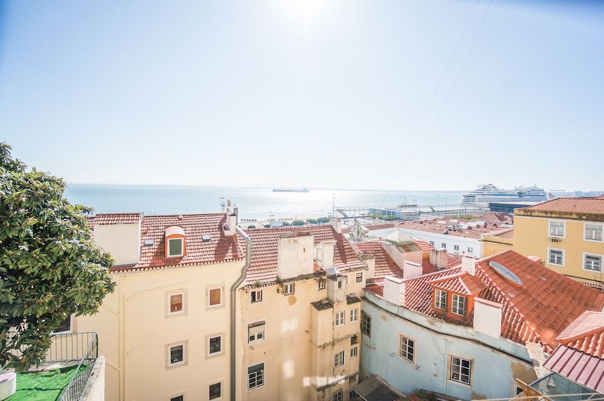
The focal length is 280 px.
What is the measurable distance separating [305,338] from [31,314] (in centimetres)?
1159

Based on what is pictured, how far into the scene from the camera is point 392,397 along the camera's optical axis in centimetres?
1328

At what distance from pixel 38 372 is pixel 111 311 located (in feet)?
9.85

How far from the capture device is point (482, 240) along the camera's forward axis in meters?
25.9

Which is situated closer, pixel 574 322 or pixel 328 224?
pixel 574 322

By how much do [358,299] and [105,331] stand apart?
11593mm

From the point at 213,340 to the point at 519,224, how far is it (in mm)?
23042

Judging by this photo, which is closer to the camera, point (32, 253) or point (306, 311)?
point (32, 253)

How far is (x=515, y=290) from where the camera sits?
40.6 feet

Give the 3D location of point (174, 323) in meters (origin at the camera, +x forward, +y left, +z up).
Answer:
(11.85, 5.45, -5.24)

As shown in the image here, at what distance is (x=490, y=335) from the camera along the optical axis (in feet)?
33.1

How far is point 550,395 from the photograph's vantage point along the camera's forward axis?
6.01 metres

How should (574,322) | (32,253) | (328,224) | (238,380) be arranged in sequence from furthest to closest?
(328,224)
(238,380)
(574,322)
(32,253)

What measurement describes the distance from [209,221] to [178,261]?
126 inches

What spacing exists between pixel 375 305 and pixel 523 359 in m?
6.32

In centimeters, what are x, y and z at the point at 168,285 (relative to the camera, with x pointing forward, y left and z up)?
(1162, 557, -355)

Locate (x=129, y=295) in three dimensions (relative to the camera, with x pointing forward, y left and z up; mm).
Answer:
(10984, 6813, -3758)

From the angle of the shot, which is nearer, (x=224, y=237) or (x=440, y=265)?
(x=224, y=237)

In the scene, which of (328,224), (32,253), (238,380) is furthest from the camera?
(328,224)

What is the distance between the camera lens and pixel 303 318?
1466 centimetres

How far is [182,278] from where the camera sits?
38.9 ft

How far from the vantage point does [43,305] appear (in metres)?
6.00

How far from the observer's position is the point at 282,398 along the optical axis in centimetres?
1440
